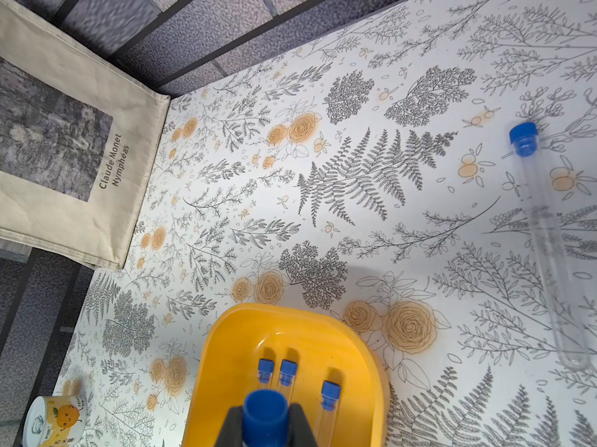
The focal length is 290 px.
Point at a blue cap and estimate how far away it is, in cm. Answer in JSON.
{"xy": [263, 406], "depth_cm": 8.7}
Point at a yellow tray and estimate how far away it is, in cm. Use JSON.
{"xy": [255, 331], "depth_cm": 29.1}
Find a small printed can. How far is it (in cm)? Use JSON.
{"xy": [55, 419], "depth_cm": 44.5}
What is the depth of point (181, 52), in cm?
52.3
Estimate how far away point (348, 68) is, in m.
0.344
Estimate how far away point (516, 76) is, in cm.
23.6
